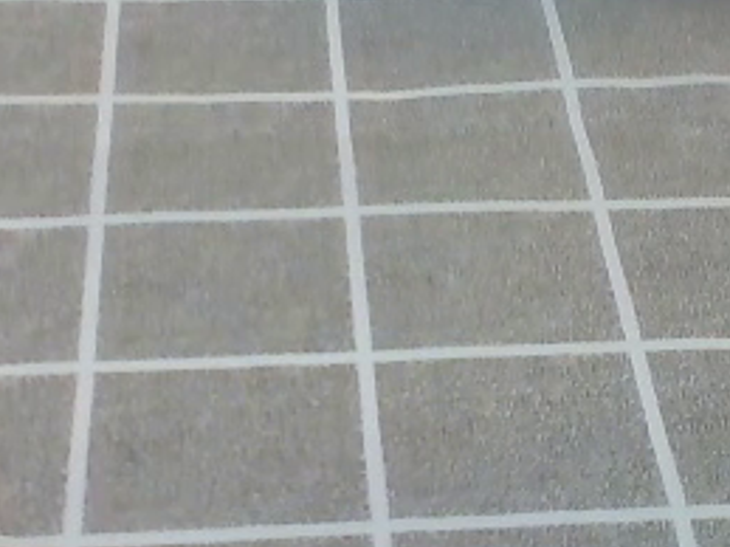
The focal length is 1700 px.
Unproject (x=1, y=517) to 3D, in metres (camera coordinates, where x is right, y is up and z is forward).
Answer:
(-0.057, -0.039, 0.271)

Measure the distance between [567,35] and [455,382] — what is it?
0.111m

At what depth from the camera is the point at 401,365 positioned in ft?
0.977

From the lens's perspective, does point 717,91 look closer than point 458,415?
No

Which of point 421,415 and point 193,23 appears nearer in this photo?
point 421,415

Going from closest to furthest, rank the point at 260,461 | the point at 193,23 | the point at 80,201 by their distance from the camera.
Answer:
the point at 260,461, the point at 80,201, the point at 193,23

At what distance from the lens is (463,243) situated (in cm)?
32.2

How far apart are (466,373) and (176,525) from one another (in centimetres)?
5.9

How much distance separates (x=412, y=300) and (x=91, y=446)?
0.065m

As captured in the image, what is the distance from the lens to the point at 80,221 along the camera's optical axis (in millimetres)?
325

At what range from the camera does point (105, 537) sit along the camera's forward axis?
0.880 feet

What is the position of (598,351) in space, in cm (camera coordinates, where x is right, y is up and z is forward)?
(4.1, -1.4, 30.1)

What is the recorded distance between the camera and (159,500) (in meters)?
0.274

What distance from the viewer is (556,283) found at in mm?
314

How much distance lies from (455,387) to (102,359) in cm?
6.1

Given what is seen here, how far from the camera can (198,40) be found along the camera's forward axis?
1.219 ft

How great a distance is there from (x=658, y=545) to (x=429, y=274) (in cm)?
7.3

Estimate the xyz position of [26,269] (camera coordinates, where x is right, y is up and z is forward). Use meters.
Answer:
(-0.062, 0.001, 0.315)

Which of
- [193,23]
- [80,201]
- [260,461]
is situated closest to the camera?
[260,461]

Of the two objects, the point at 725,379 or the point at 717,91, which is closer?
the point at 725,379

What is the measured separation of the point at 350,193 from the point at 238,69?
0.048 metres

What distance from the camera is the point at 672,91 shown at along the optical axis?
360 millimetres

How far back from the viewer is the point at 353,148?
1.126 feet
